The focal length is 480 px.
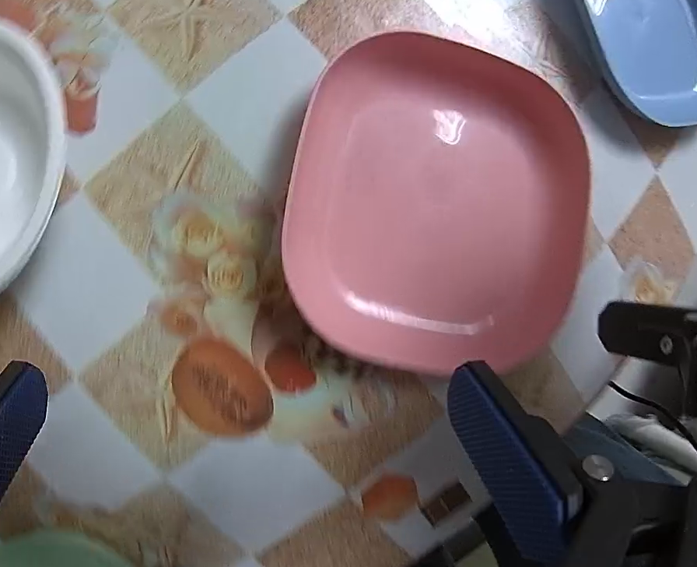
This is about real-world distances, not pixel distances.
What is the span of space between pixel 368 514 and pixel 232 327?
0.107 metres

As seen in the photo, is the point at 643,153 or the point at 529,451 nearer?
the point at 529,451

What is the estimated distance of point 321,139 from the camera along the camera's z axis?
19.4 centimetres

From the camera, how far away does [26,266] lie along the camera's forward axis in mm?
169

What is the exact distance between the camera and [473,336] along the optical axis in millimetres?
210

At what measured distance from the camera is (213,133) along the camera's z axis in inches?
7.37

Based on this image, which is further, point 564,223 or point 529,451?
point 564,223

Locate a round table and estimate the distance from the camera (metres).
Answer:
(227, 26), 0.188 metres

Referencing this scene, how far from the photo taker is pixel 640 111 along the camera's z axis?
226 millimetres

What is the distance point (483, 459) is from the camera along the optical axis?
0.327 ft

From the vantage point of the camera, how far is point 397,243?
0.670 ft

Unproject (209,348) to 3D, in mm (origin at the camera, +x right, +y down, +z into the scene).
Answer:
(-55, 27, 188)

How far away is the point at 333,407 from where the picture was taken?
20.0 centimetres

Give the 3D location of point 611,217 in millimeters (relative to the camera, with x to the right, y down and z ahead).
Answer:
(145, -30, 232)

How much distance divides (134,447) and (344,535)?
0.102 metres

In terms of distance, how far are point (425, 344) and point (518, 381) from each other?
0.055m

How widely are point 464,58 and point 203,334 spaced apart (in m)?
0.162
